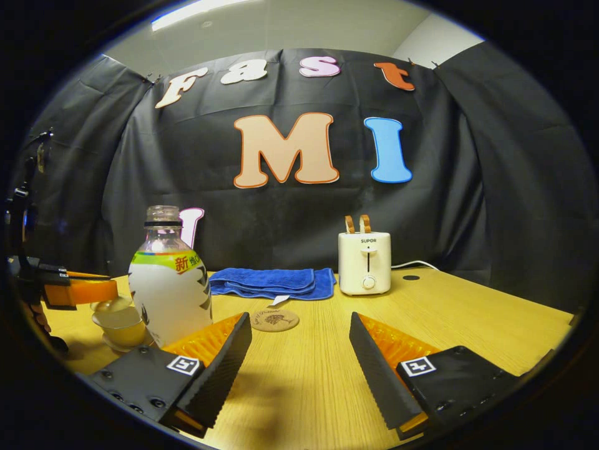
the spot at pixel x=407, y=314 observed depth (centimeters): 30.8
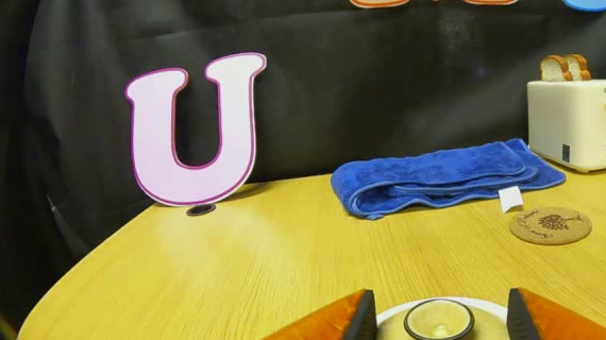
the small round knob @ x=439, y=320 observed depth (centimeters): 12.0
